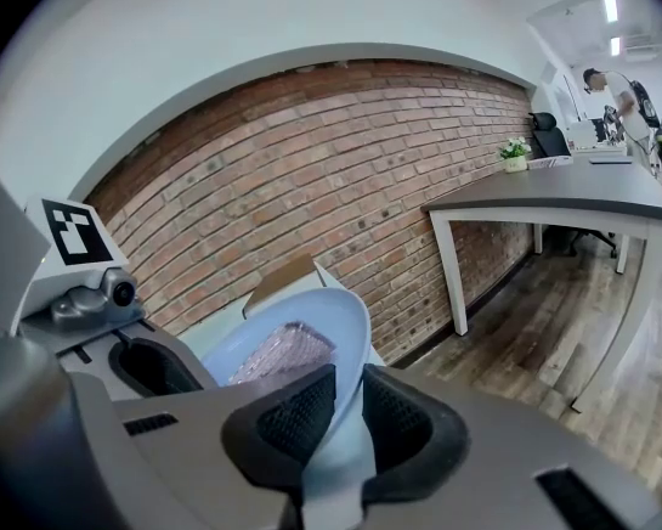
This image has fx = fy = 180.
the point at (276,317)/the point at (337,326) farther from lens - the point at (276,317)
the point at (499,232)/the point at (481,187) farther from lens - the point at (499,232)
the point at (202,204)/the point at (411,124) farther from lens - the point at (411,124)
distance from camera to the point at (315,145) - 623 millimetres
